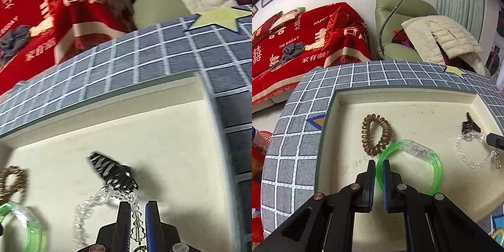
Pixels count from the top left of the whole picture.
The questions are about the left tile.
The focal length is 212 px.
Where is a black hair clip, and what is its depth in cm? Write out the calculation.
Location: (113, 172)
Edge pixels: (106, 186), (118, 161)
Size in the image = √((118 − 106)² + (186 − 161)²) = 28 px
True size ≈ 2.1 cm
Depth = focal length × true size / size in the image = 212 × 2.1 / 28 = 15.9 cm
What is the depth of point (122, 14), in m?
0.787
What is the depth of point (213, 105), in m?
0.141
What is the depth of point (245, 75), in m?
0.182
